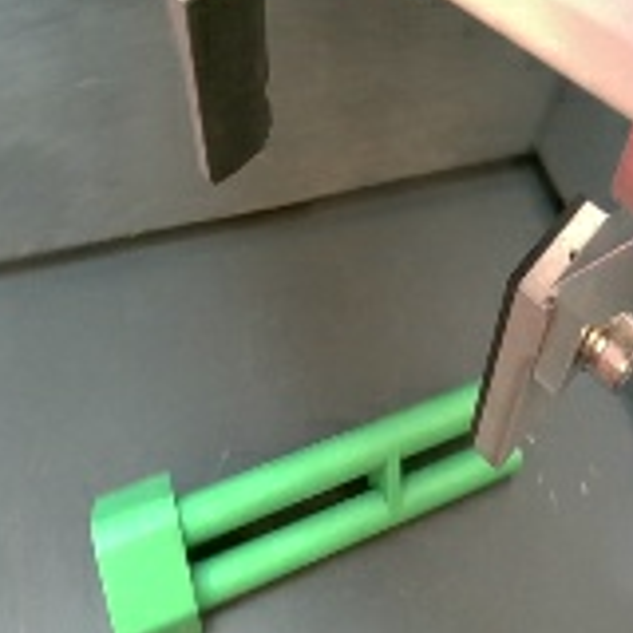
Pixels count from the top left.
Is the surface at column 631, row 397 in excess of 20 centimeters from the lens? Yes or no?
Yes.
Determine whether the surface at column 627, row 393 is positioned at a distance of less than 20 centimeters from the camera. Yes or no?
No.
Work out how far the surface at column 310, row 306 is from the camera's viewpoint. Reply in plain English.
About 27.2 centimeters.
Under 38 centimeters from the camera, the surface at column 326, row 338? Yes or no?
Yes.
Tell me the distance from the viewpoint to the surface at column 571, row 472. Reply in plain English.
23.6 centimeters or so.
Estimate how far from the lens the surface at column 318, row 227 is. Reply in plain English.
Its depth is about 29.4 centimeters.
